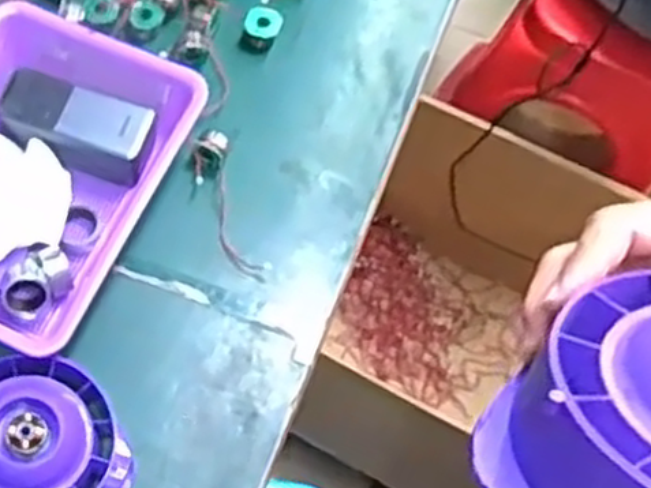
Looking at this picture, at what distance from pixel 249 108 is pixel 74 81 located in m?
0.156

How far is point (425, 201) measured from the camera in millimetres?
1538

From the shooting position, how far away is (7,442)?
58.6cm

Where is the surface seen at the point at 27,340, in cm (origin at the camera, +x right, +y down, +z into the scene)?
(-23.7, 7.6, 68.8)

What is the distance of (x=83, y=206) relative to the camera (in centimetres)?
71.3

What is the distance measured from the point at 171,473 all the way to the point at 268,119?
324 mm

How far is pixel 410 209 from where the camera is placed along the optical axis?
1.542m

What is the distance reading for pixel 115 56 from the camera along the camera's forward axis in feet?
2.462

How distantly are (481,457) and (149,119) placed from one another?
1.478 ft

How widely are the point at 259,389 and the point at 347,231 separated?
0.508 feet

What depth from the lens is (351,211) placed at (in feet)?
2.559

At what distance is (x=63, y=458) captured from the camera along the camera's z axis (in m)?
0.596

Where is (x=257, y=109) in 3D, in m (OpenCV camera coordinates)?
(-0.064, -0.117, 0.815)

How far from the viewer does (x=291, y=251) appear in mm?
758

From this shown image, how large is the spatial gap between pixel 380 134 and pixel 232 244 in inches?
6.31

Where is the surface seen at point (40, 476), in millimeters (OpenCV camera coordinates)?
(-196, 163, 590)

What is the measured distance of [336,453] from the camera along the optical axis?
141.6 centimetres

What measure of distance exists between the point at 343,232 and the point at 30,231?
255 millimetres
